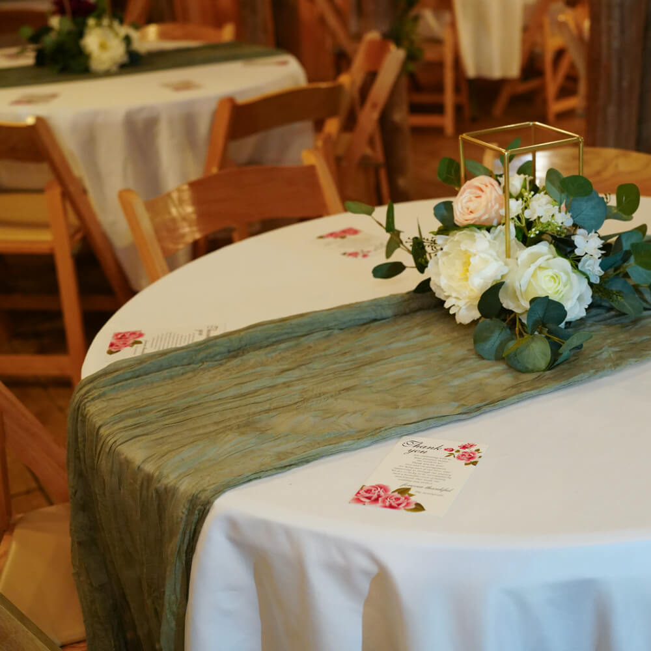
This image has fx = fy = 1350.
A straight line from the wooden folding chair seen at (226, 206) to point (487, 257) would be 0.79 meters long.
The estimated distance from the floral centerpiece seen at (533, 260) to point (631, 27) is 1.65 meters.
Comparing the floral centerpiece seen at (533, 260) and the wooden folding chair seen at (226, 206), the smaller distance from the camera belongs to the floral centerpiece.
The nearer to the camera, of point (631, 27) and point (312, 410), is point (312, 410).
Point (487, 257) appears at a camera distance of 2.01 meters.
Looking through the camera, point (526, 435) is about 1.92 meters away.
